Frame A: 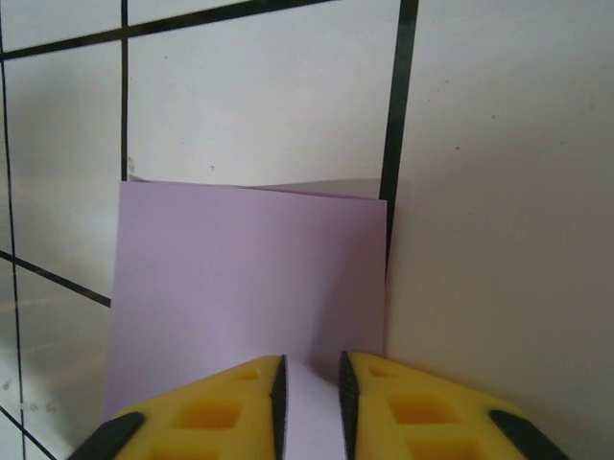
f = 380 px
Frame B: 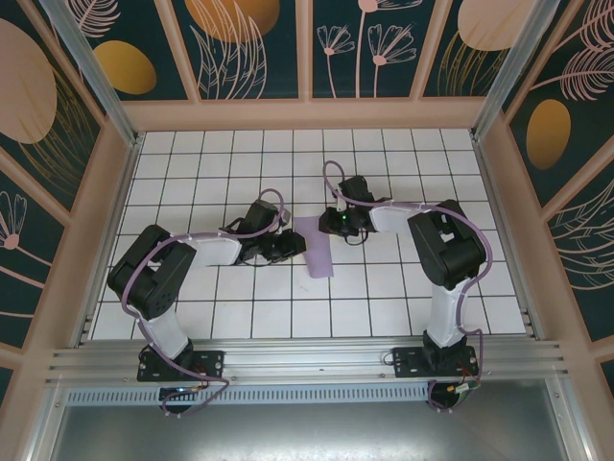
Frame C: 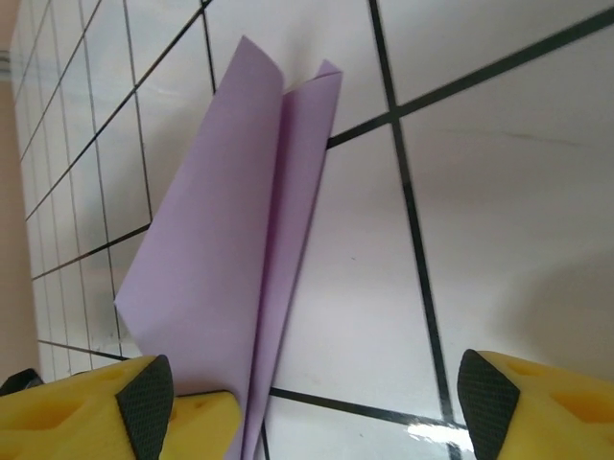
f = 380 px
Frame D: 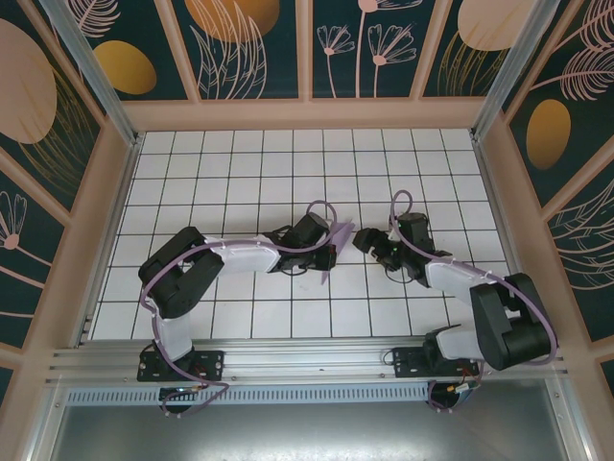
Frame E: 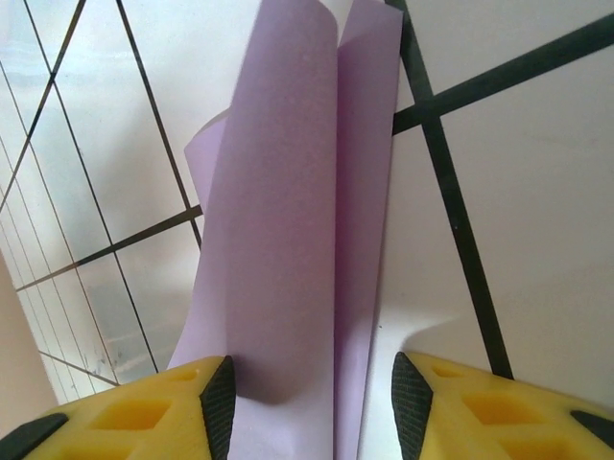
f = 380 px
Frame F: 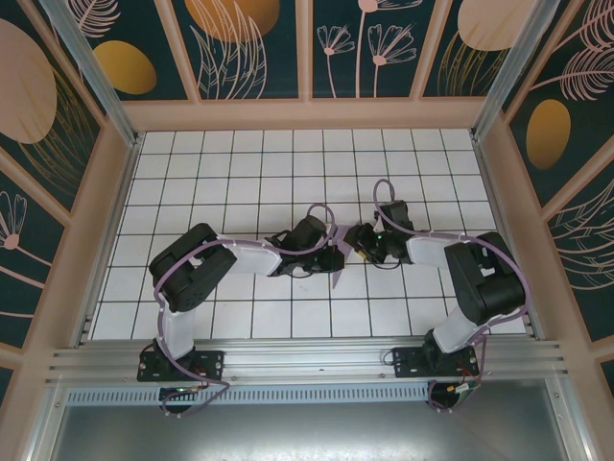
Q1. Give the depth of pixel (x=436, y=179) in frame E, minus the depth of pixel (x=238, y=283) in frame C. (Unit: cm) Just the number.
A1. -8.6

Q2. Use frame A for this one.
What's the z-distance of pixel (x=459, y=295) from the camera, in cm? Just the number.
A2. 7.8

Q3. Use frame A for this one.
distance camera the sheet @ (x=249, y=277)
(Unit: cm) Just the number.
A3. 10.6

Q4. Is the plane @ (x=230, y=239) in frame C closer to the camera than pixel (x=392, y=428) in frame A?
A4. no

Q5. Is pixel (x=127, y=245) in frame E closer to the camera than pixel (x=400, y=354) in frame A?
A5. no

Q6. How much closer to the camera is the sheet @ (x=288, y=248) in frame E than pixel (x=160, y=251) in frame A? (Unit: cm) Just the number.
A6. 3.2

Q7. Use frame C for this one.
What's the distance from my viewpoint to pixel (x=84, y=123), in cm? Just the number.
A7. 36.5

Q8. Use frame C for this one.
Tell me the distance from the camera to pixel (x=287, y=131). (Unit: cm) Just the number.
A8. 15.9

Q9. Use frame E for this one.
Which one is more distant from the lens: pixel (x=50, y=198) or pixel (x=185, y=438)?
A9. pixel (x=50, y=198)

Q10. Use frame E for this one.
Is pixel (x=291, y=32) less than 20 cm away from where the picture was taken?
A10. yes

